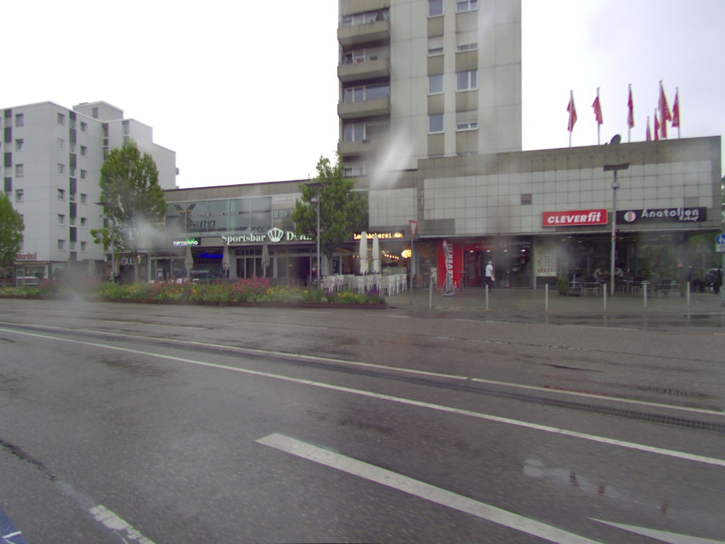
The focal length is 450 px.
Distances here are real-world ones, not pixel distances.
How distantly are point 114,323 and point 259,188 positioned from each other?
21.9 meters

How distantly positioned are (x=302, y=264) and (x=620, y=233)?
30.9 m

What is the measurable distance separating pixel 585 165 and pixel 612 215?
2975 mm

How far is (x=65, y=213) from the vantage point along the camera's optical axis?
4911 centimetres

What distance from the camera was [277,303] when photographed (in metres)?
18.2

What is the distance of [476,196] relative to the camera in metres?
26.7

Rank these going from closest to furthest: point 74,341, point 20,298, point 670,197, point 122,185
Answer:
point 74,341
point 670,197
point 20,298
point 122,185

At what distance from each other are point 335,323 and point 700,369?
27.3ft

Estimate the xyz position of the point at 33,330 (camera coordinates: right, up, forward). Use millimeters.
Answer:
(-9266, -1592, 12171)

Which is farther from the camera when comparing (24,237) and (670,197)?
(24,237)

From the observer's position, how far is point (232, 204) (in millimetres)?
34490

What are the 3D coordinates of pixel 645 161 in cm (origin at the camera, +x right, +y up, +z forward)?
(1473, 561, 2466)

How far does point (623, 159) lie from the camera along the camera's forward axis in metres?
25.0

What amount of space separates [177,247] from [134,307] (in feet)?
48.2

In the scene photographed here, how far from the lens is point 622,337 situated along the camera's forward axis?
1010 centimetres

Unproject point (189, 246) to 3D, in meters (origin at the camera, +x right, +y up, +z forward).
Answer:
(-13.44, 1.91, 34.22)

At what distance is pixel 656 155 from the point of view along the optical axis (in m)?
24.6

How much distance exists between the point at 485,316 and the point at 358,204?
52.0ft

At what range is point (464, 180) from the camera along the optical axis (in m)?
26.9

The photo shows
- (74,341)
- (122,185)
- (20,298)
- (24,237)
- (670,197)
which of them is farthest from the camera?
(24,237)

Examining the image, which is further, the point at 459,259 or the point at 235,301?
the point at 459,259

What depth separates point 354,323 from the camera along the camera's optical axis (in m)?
13.0
